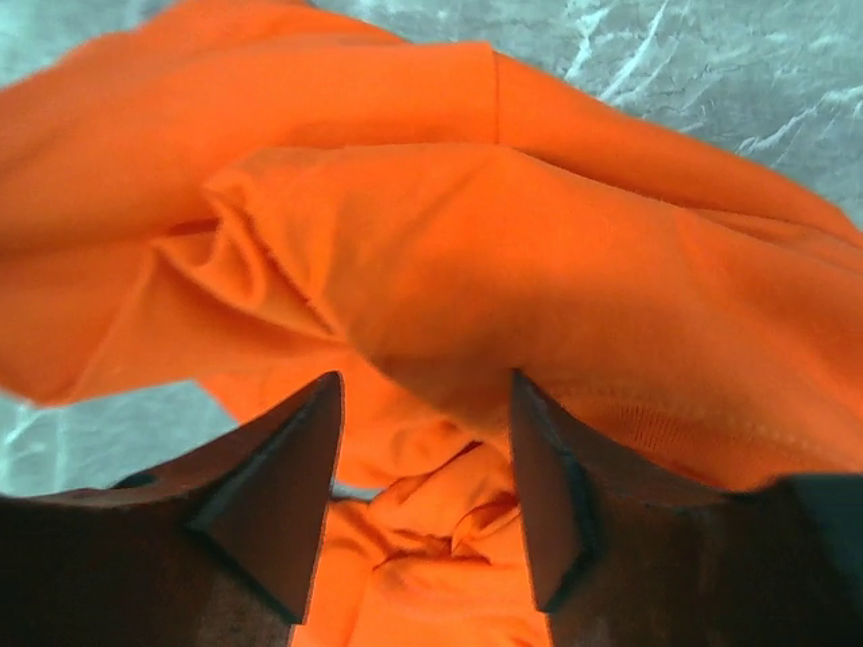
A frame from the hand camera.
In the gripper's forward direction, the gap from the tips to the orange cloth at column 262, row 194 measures 2 centimetres.
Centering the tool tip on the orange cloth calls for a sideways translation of 4 centimetres left.
